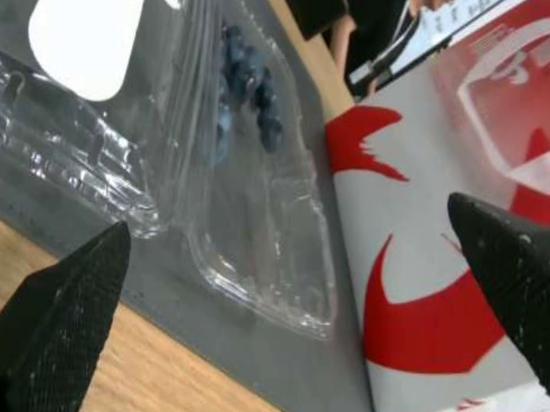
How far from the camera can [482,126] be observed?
1.178ft

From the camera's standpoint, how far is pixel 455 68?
0.418 m

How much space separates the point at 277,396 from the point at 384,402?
0.522ft

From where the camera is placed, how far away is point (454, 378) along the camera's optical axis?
12.56 inches

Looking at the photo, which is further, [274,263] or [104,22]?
[274,263]

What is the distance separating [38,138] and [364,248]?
0.329 metres

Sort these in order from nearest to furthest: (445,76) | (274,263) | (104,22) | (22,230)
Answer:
(22,230)
(104,22)
(274,263)
(445,76)

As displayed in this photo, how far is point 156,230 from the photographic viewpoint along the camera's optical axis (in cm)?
17.4

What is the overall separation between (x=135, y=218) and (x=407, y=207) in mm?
293

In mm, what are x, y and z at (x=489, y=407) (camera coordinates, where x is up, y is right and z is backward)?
(-118, 167, -309)

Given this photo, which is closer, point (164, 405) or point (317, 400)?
point (164, 405)

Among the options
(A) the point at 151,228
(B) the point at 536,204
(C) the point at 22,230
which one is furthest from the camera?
(B) the point at 536,204

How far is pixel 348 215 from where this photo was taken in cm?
43.4

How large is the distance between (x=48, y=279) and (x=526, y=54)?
0.411 metres

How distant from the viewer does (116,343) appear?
5.46 inches

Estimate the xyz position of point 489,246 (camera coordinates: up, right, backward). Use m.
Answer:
(-0.008, 0.055, -0.101)

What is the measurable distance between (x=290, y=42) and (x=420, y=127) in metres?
0.211

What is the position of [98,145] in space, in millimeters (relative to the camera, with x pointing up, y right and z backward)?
(19, -75, -157)

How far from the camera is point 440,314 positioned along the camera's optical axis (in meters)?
0.339

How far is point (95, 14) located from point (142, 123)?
0.049 metres

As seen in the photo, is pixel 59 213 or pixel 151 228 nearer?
pixel 59 213

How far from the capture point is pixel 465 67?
0.411m

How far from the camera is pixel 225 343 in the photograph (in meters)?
0.194
